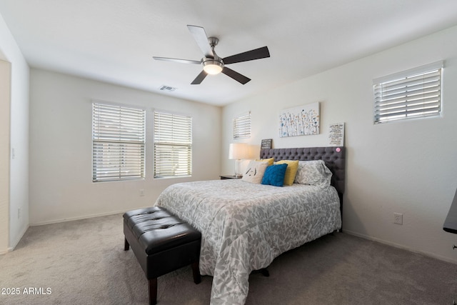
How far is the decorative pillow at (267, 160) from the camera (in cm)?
330.3
